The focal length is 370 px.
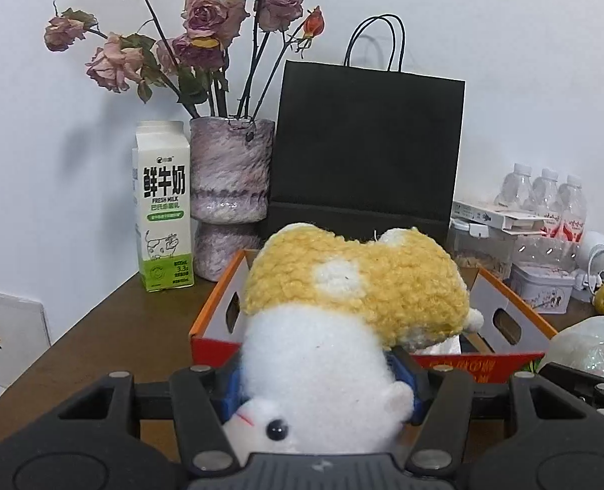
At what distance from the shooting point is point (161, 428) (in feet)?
0.833

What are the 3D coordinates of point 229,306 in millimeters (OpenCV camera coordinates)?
(-73, 61, 369)

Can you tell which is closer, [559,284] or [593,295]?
[559,284]

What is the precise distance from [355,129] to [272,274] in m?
0.391

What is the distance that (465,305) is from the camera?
5.94 inches

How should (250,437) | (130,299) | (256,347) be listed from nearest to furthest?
(250,437) < (256,347) < (130,299)

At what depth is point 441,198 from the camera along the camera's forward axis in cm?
48.5

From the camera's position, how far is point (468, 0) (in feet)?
1.644

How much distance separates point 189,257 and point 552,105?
67.1cm

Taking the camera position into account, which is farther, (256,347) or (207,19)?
(207,19)

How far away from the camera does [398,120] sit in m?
0.470

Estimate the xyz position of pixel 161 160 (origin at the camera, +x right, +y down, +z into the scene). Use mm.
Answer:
(-184, -111, 455)

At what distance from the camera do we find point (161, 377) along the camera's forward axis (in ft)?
1.038

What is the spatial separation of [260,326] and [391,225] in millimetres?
409

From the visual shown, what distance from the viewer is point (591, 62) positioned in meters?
0.499

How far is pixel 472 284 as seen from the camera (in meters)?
0.477

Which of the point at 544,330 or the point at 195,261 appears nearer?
the point at 544,330

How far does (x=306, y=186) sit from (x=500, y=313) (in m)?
0.302

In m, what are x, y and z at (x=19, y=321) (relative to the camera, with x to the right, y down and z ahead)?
(-0.711, 0.180, 0.724)

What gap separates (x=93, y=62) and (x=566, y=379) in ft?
1.658

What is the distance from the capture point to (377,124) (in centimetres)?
47.6

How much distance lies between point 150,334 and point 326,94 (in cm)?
37.3

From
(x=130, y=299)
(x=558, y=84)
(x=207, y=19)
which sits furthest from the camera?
(x=558, y=84)
